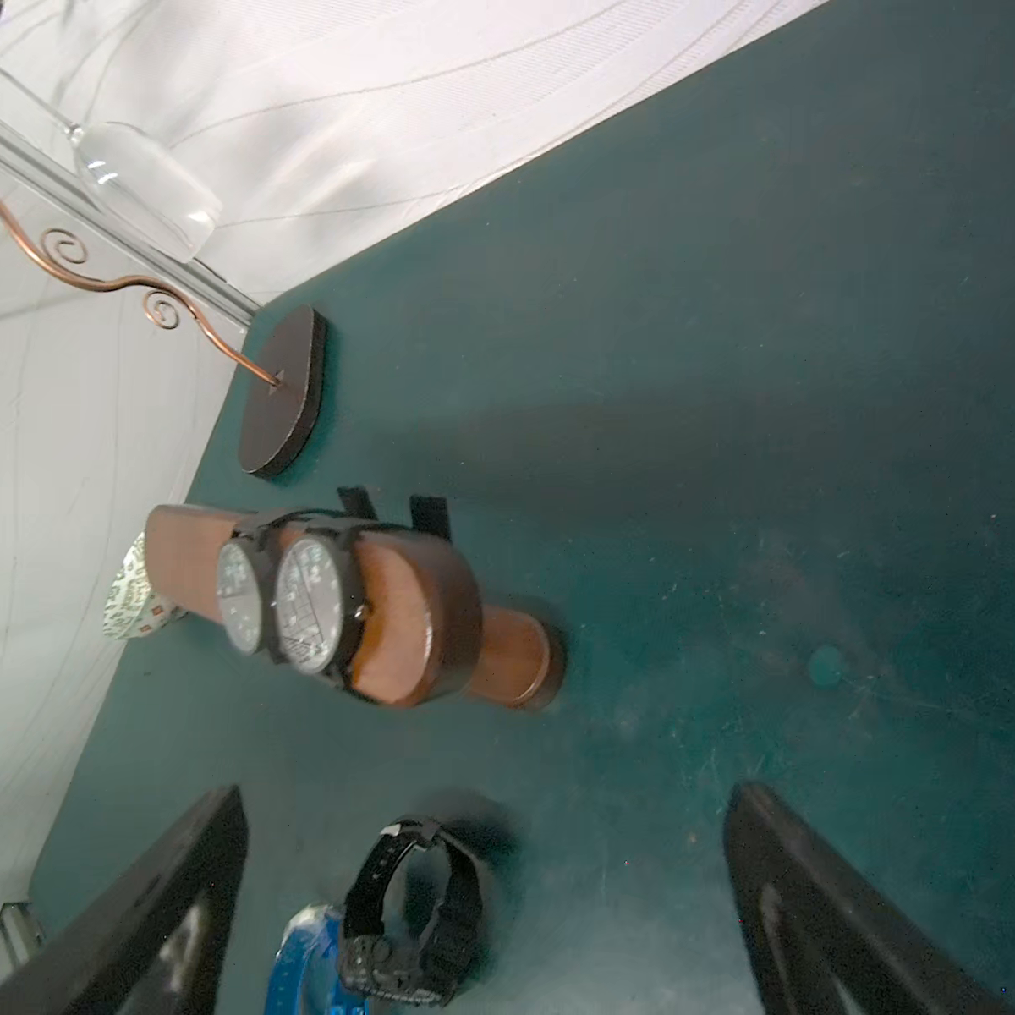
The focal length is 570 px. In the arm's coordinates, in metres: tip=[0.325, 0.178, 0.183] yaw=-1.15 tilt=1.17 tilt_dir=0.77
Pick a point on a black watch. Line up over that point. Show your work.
Black watch: at (399, 970)
Where the gripper would land: (778, 866)
Error right in the image ≈ -0.151 m
Error up in the image ≈ -0.036 m
Image right, in the arm's axes = (cos(yaw), sin(yaw)) = (cos(-1.15), sin(-1.15)) = (0.408, -0.913)
Image up, in the arm's axes = (-sin(yaw), cos(yaw)) = (0.913, 0.408)
Move = error right * image right + error up * image up = -0.151 * (0.408, -0.913) + (-0.036) * (0.913, 0.408) = (-0.094, 0.123) m
Target = tip + move = (0.325, 0.178) + (-0.094, 0.123) = (0.231, 0.301) m
Distance to move = sqrt((-0.094)^2 + 0.123^2) = 0.155 m
Lined up to begin with (within 0.02 m)? 0.155 >= 0.02, so no
